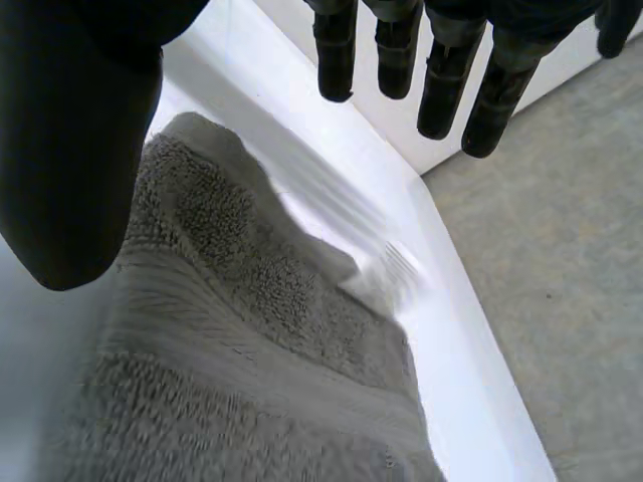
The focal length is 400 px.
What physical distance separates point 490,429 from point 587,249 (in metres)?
0.34

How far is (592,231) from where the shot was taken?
0.60 metres

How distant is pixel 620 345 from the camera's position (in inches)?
20.48

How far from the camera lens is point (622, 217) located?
1.913ft

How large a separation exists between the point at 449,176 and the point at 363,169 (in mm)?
351

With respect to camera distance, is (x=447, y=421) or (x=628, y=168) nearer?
(x=447, y=421)

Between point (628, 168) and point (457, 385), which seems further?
point (628, 168)

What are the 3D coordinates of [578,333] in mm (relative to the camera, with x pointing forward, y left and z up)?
(557, -369, -137)

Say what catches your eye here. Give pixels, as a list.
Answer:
- towel (231, 402)

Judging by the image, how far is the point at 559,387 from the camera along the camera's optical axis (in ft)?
1.79

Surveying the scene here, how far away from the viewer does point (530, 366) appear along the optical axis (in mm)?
579

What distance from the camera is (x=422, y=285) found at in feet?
1.64

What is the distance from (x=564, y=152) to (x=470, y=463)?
56.8 centimetres

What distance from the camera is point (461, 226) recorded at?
29.97 inches

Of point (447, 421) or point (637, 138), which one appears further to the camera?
point (637, 138)

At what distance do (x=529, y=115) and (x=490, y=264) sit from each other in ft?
1.03

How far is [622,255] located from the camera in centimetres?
56.2

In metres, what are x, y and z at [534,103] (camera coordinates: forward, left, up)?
(0.762, -0.421, 0.260)
